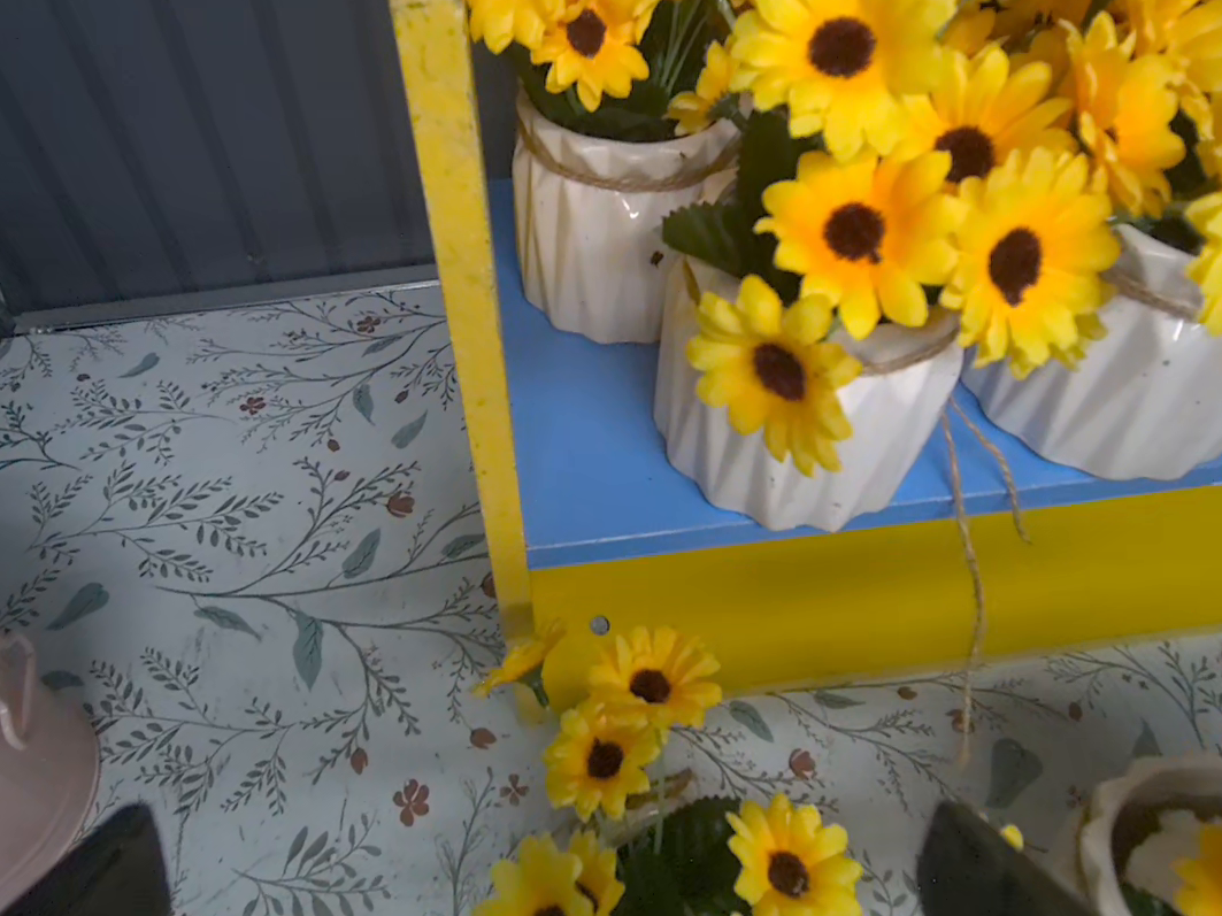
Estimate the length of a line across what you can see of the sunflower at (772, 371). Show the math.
True size ≈ 3.0 cm
Opposite edges: (689, 343), (837, 394)
Size in pixels = √((837 − 689)² + (394 − 343)²) = 157 px
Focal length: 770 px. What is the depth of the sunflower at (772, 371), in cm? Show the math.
Distance = focal length × true size / size in pixels = 770 × 3.0 / 157 = 14.7 cm
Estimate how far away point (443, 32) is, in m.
0.132
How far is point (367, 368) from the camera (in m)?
0.502
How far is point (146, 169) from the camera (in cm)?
51.6
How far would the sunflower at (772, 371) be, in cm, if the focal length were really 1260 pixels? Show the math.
Distance = focal length × true size / size in pixels = 1260 × 3.0 / 157 = 24.1 cm
